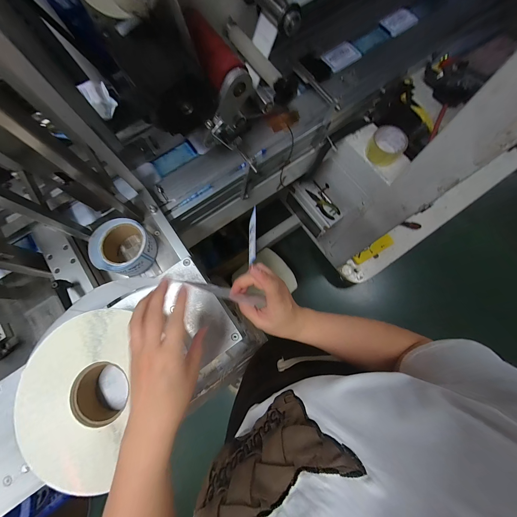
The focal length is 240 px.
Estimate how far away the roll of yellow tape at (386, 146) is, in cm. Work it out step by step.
Opposite edges: (401, 130), (369, 162)
Physical span across the view ~ 12.0 cm
Apparent span = sqrt((401 - 369)**2 + (162 - 130)**2) = 45 px
Distance = focal length * physical span / apparent span = 240 * 12.0 / 45 = 64.0 cm
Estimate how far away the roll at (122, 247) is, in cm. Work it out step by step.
Opposite edges: (87, 247), (158, 247)
Physical span across the view ~ 13.8 cm
Apparent span = 158 - 87 = 71 px
Distance = focal length * physical span / apparent span = 240 * 13.8 / 71 = 46.6 cm
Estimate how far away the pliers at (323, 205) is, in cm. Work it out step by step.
Opposite edges: (305, 189), (334, 220)
Physical span across the view ~ 15.8 cm
Apparent span = sqrt((334 - 305)**2 + (220 - 189)**2) = 42 px
Distance = focal length * physical span / apparent span = 240 * 15.8 / 42 = 90.3 cm
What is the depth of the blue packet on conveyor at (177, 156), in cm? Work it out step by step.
Opposite edges: (156, 170), (193, 147)
Physical span across the view ~ 10.2 cm
Apparent span = sqrt((193 - 156)**2 + (170 - 147)**2) = 44 px
Distance = focal length * physical span / apparent span = 240 * 10.2 / 44 = 55.6 cm
